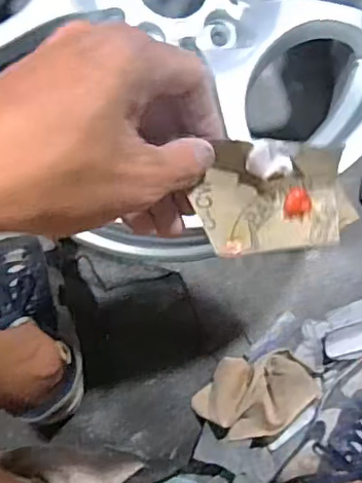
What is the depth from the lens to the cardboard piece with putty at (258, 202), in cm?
29.9
